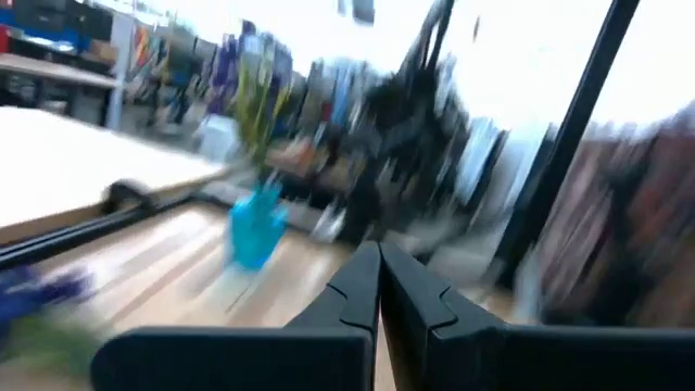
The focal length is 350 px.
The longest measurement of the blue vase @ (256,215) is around 13 cm.
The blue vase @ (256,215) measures 8 cm across.
